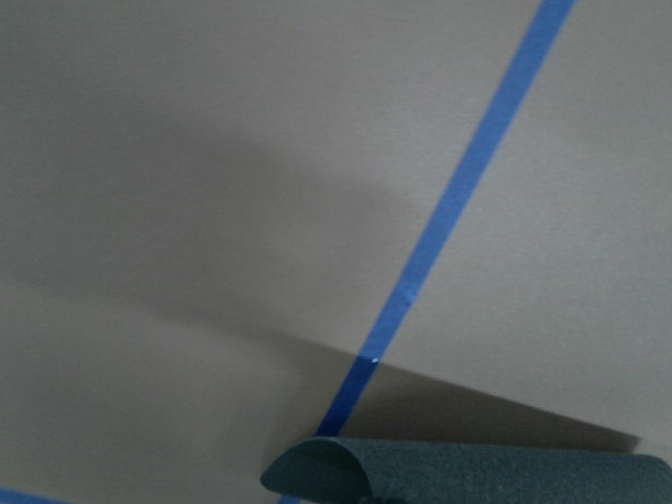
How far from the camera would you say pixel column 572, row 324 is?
8.8 inches
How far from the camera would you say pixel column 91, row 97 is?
6.7 inches
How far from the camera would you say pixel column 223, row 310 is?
8.2 inches
